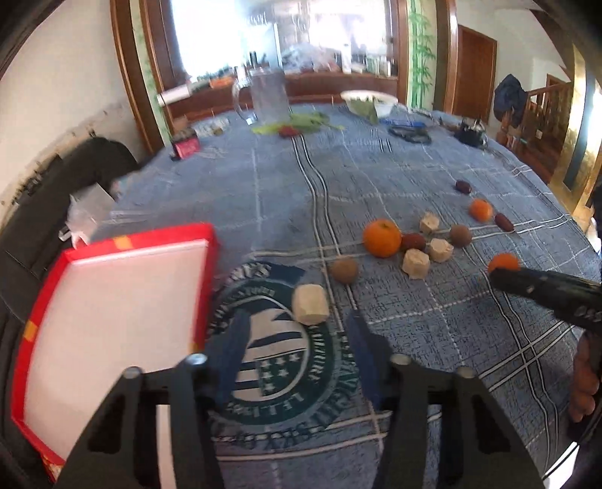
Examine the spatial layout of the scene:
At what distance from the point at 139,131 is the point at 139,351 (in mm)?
1511

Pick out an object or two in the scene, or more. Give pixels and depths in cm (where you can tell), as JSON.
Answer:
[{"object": "white floor", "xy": [119, 319], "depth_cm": 16.5}, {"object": "pale chunk", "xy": [310, 304], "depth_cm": 15.9}, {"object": "glass pitcher", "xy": [268, 96]}, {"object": "pink box", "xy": [184, 147], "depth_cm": 38.5}, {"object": "dark chair", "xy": [94, 162]}]

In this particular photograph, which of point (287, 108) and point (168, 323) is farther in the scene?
point (287, 108)

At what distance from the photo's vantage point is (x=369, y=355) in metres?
0.078

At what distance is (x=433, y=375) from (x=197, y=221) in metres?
0.276

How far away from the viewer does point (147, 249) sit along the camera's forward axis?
0.222 m

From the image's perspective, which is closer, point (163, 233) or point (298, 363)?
point (298, 363)

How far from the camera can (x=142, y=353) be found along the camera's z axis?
5.68 inches

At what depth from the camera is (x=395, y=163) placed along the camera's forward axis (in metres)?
0.321

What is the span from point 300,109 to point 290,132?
8.93 inches

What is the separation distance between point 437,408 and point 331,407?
73mm

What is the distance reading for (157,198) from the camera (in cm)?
31.2

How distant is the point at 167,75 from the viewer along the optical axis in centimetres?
82.7

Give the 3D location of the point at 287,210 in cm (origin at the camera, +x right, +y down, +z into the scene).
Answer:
(-1.2, -4.8, 25.3)

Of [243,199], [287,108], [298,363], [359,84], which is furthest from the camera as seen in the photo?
[359,84]

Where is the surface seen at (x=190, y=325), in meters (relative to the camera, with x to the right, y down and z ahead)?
(-0.086, 0.057, 0.165)

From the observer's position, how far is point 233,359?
0.081 m

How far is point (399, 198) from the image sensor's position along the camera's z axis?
0.259 meters
